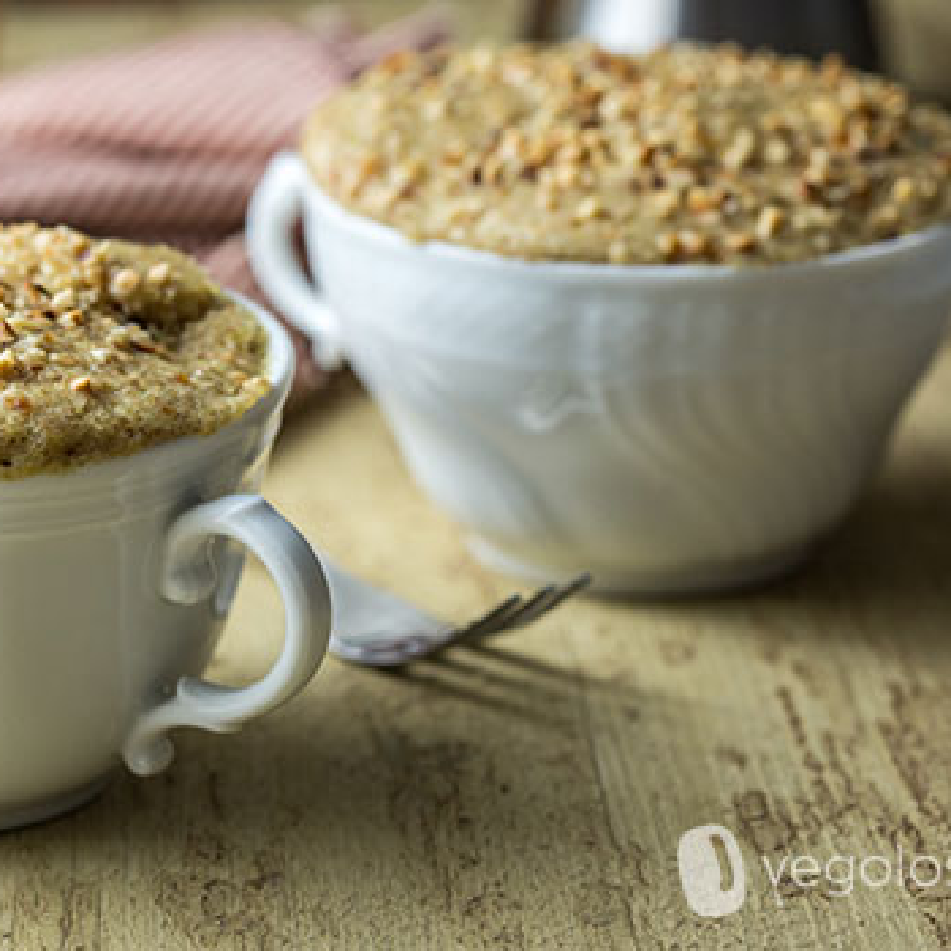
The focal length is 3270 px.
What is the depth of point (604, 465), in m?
0.52
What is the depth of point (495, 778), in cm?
47.0
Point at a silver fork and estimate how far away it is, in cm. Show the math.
Position in the image: (414, 629)
Opposite edges: (332, 626), (588, 585)
Size in pixels = √((588 - 332)² + (626 - 585)²) = 259 px
Physical size ≈ 4.0 cm
Depth = focal length · physical size / size in pixels = 3270 · 4.0 / 259 = 50.5 cm
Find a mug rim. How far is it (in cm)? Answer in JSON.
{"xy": [626, 270], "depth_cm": 48.8}
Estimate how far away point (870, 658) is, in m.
0.51
